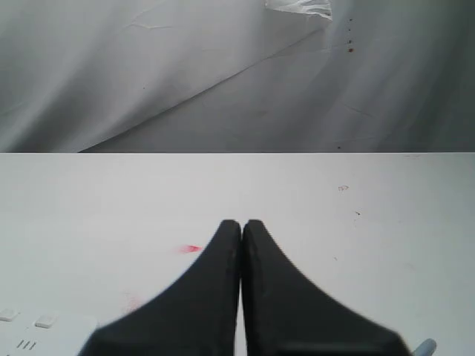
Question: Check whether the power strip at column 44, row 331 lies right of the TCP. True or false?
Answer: false

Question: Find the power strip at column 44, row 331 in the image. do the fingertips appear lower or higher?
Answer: higher

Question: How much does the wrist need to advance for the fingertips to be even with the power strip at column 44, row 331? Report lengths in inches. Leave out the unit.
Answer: 5.5

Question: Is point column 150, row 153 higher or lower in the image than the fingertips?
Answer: higher

